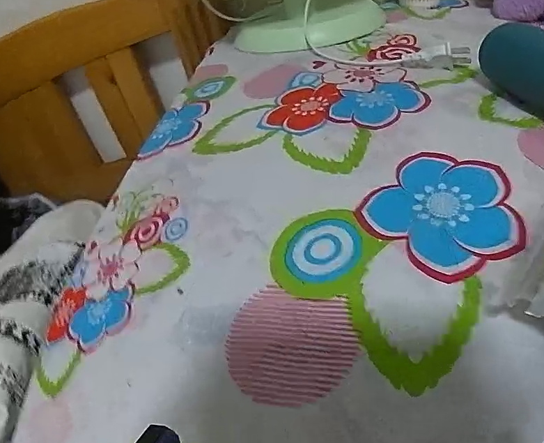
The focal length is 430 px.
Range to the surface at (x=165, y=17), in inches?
21.3 inches
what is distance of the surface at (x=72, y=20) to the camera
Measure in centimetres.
55.2 centimetres
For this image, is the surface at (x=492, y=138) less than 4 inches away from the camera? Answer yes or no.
no
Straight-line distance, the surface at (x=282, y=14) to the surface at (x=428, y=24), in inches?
6.5 inches
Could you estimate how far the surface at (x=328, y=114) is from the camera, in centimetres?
30.5 centimetres
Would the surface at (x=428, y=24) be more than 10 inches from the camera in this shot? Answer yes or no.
yes
